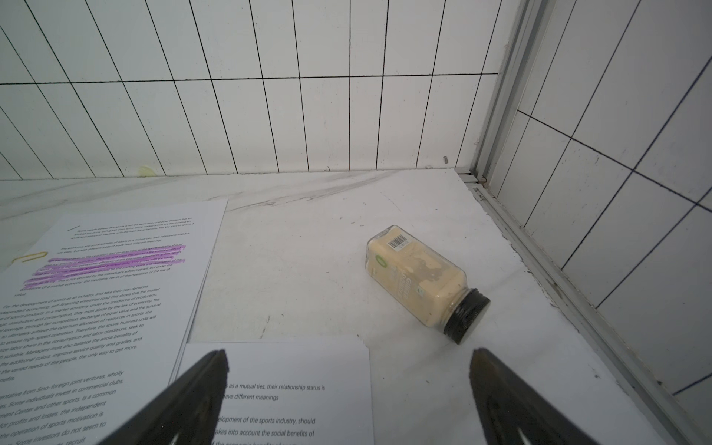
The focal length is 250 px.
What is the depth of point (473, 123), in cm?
42.1
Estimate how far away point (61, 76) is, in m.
0.376
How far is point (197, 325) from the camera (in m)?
0.223
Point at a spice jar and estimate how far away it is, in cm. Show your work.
Pixel: (421, 279)
Edge pixels: (402, 305), (444, 258)
Span in pixels = √((444 - 402)² + (305 - 258)²) = 63 px
True span ≈ 5.3 cm
Depth = focal length · true span / span in pixels = 250 · 5.3 / 63 = 21.0 cm
